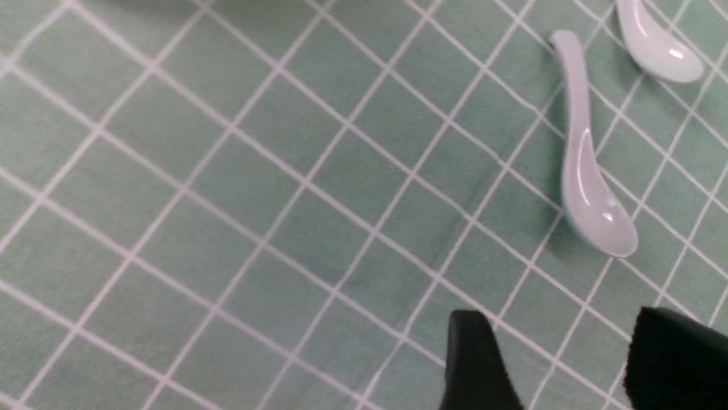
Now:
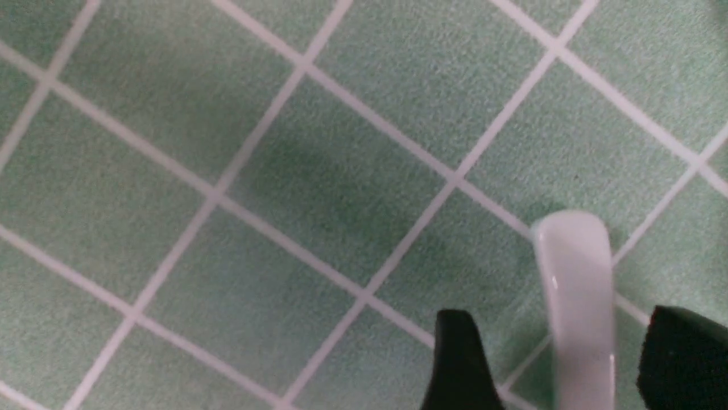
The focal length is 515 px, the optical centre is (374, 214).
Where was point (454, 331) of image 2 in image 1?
on the gripper
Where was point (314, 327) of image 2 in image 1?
[459, 80]
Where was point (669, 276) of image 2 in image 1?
[589, 66]
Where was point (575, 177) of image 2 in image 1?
[551, 23]
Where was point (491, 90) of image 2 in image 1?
out of view
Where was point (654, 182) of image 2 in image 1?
[577, 28]
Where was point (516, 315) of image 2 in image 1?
[537, 79]
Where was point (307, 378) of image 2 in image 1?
[457, 105]
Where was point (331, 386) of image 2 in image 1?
[467, 109]
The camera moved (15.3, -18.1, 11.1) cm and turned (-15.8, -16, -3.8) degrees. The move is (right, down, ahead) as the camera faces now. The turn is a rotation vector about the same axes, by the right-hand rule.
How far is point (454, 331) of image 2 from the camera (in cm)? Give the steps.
In image 1: it moves with the camera, so can't triangulate
Depth by eye ≈ 10.0 cm
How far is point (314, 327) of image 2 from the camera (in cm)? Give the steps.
In image 1: (459, 80)
Lens distortion: small
Corrected for the turn = (459, 80) rotated by (15.8, 16, 3.8) degrees = (658, -100)
Shift in y = -100 - 327 = -427 px
Pixels from centre = -100 - 214 = -314 px
Depth = (focal length · move down - pixels from centre · move ahead) / shift = (515 · (-18.1) - (-314) · 11.1) / (-427) = (-9321.5 - (-3485.4)) / (-427) = -5836.1 / (-427) = 13.7 cm
